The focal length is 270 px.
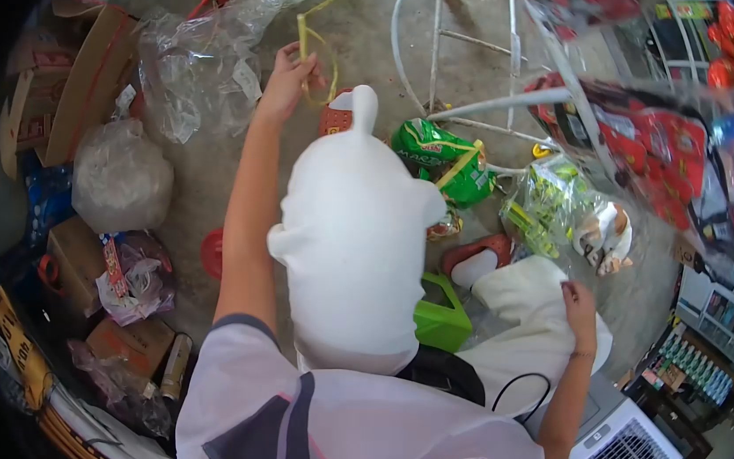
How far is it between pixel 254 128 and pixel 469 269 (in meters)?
0.645

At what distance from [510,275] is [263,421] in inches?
27.10

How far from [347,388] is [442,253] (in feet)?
2.047

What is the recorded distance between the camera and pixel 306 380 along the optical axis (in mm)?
169

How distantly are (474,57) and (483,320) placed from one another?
0.779m

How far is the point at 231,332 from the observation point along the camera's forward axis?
0.196 metres

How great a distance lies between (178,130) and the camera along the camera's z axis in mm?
397

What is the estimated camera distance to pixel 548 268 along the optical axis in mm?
607

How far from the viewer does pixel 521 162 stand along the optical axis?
0.691 m

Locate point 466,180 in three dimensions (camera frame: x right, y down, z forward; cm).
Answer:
(21.3, -10.6, 54.7)

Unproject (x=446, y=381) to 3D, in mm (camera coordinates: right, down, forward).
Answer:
(104, 206, 314)

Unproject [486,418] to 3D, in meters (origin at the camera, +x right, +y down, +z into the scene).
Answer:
(0.115, 0.190, 0.202)

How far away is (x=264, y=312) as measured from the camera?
292 mm

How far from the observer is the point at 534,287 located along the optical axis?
59.6 cm

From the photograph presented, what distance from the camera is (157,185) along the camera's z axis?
1.550ft

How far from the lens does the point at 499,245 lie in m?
0.714

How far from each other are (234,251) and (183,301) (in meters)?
0.641
